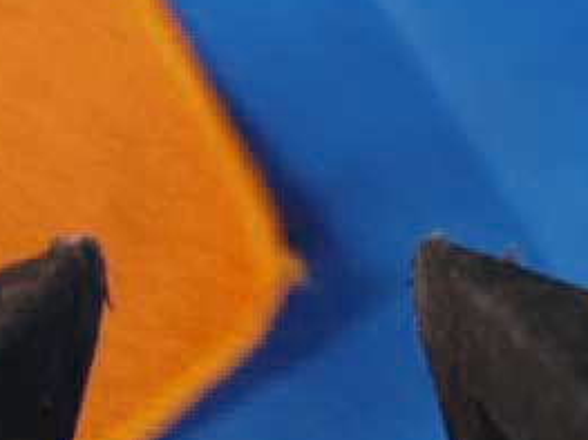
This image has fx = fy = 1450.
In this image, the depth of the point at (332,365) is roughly 25.9 cm.
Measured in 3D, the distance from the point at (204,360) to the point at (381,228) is 4.0 cm.
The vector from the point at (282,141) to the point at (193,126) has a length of 1.7 cm.
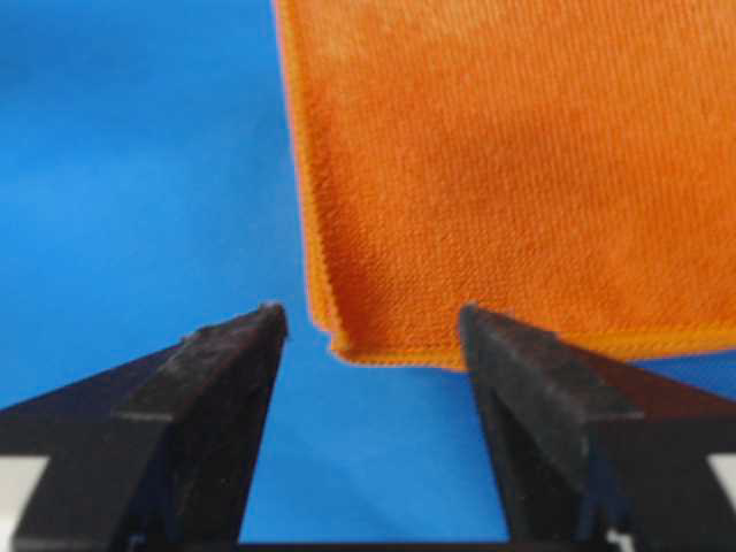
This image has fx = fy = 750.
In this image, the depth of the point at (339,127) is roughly 21.6 cm.
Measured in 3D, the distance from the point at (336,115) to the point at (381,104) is 1.4 cm.
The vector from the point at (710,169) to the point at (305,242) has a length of 11.2 cm.
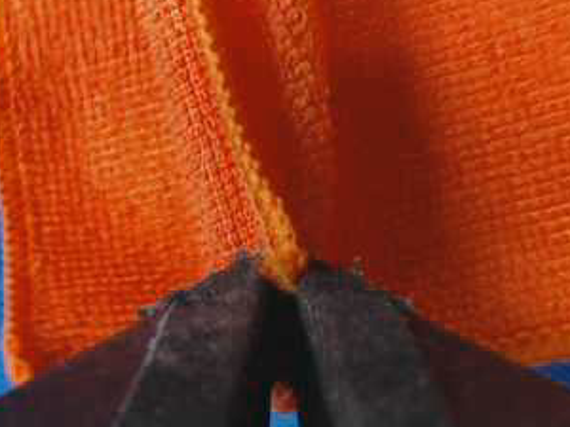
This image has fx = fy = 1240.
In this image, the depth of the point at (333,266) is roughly 15.7 cm.
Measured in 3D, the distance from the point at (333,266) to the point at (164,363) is 4.8 cm.
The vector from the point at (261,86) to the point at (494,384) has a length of 6.5 cm.
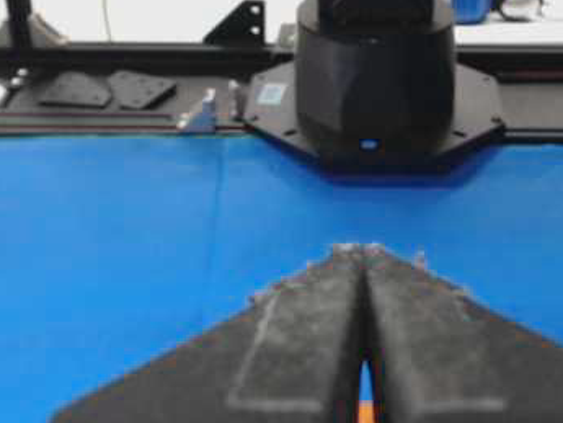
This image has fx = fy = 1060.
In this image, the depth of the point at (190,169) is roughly 69.2 cm.
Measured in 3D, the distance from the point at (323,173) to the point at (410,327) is 56.7 cm.
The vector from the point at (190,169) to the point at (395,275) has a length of 56.1 cm.
